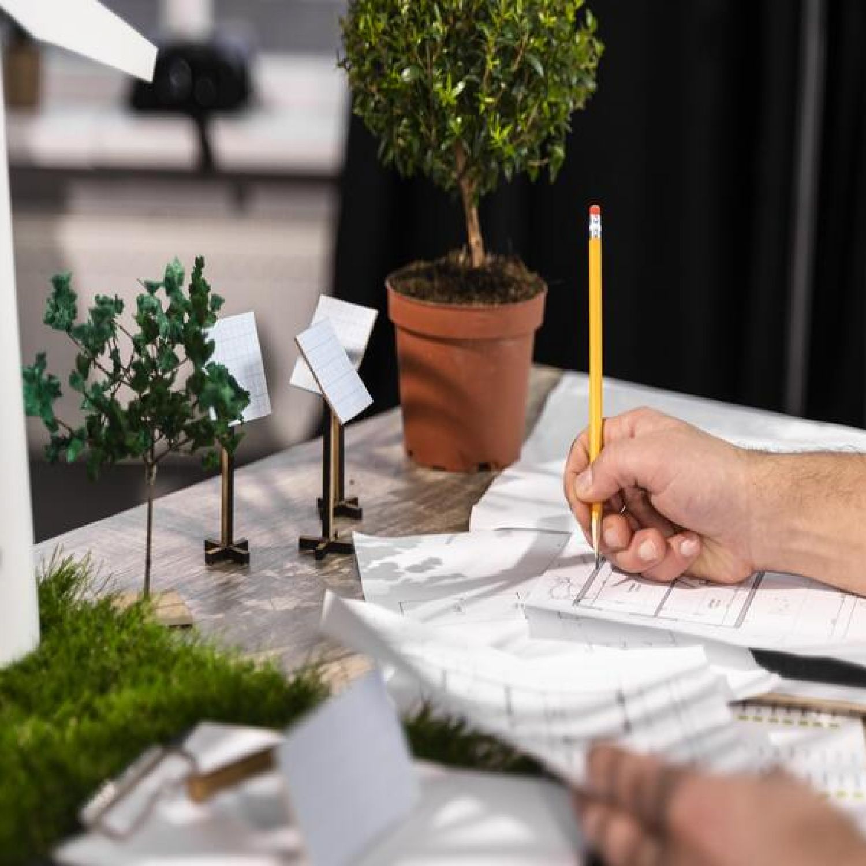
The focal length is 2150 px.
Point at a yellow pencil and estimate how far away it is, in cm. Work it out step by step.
Position in the image: (595, 360)
Opposite edges: (595, 204), (597, 563)
Size in pixels = sqrt((597 - 595)^2 + (563 - 204)^2) = 359 px
Physical size ≈ 18.8 cm
Distance from the camera = focal length * physical size / size in pixels = 2150 * 18.8 / 359 = 112.6 cm
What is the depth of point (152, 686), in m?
0.983
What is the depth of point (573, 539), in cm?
120.5
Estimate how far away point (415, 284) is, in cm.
132.9
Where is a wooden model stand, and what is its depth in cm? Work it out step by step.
Position in the image: (330, 496)
Opposite edges: (323, 559), (333, 411)
Size in pixels = sqrt((333 - 323)^2 + (559 - 411)^2) = 148 px
Physical size ≈ 8.2 cm
Distance from the camera = focal length * physical size / size in pixels = 2150 * 8.2 / 148 = 119.1 cm
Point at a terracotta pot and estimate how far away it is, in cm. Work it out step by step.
Position in the image: (464, 379)
Opposite edges: (462, 306), (464, 471)
Size in pixels = sqrt((464 - 462)^2 + (471 - 306)^2) = 165 px
Physical size ≈ 10.0 cm
Distance from the camera = focal length * physical size / size in pixels = 2150 * 10.0 / 165 = 130.3 cm
